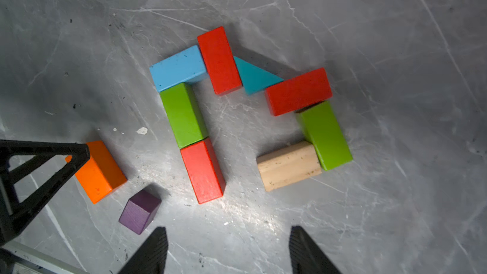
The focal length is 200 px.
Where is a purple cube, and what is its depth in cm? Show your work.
Position in the image: (139, 212)
Edges: (126, 203), (152, 219)
Size in pixels = √((152 - 126)² + (219 - 203)²) = 31 px
Real size ≈ 3.3 cm
Distance from the camera = focal length · real size / size in pixels = 200 · 3.3 / 31 = 21.3 cm
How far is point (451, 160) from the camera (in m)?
0.21
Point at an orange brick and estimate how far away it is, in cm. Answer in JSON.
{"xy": [99, 176], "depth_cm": 22.4}
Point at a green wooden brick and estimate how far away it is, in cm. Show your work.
Position in the image: (317, 120)
Edges: (311, 107), (337, 166)
Size in pixels = √((337 - 311)² + (166 - 107)²) = 64 px
Real size ≈ 6.0 cm
Distance from the camera = focal length · real size / size in pixels = 200 · 6.0 / 64 = 18.8 cm
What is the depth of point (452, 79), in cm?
21.0
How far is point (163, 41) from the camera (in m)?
0.24
